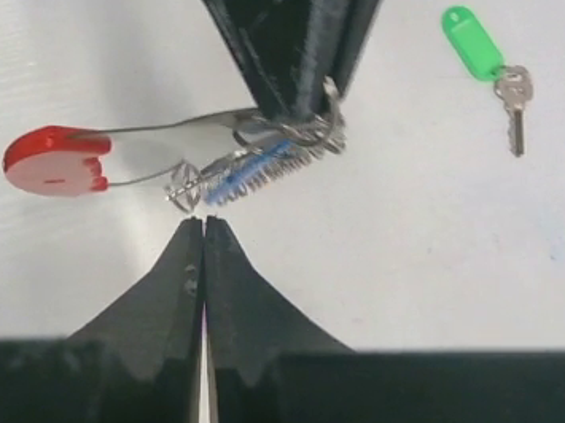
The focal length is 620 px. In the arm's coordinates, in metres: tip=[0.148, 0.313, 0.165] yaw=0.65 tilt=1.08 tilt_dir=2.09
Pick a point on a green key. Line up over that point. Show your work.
Green key: at (470, 40)
Spot straight below the gripper: (129, 252)
Gap right in the image ≈ 0.191 m
Gap up in the image ≈ 0.121 m
Image right, in the arm's axes = (cos(yaw), sin(yaw)) = (cos(0.65), sin(0.65)) = (0.796, 0.605)
Image up, in the arm's axes = (-sin(yaw), cos(yaw)) = (-0.605, 0.796)
Move = gap right * image right + gap up * image up = 0.191 * (0.796, 0.605) + 0.121 * (-0.605, 0.796) = (0.079, 0.212) m
Goal = tip + move = (0.148, 0.313) + (0.079, 0.212) = (0.227, 0.525) m
Length of the move = sqrt(0.079^2 + 0.212^2) = 0.226 m
Lined up before the move (within 0.02 m)? 0.226 >= 0.02, so no
